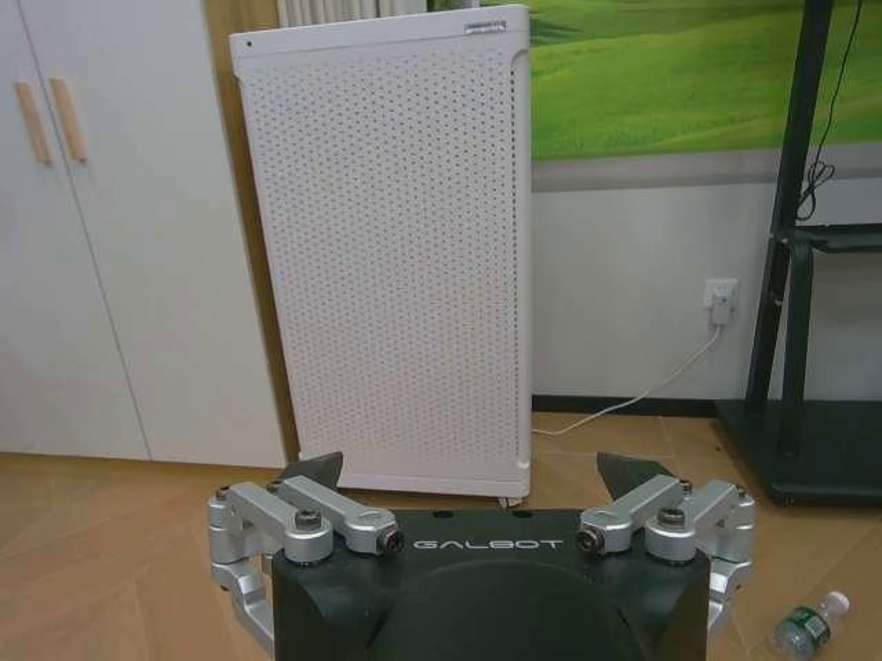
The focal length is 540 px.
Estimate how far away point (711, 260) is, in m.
1.487
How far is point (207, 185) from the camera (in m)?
1.148
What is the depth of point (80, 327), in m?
1.341
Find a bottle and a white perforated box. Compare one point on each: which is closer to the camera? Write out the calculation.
Bottle: at (806, 630), depth ≈ 90.0 cm
White perforated box: at (387, 123), depth ≈ 100.7 cm
Depths: 90.0 < 100.7
Answer: bottle
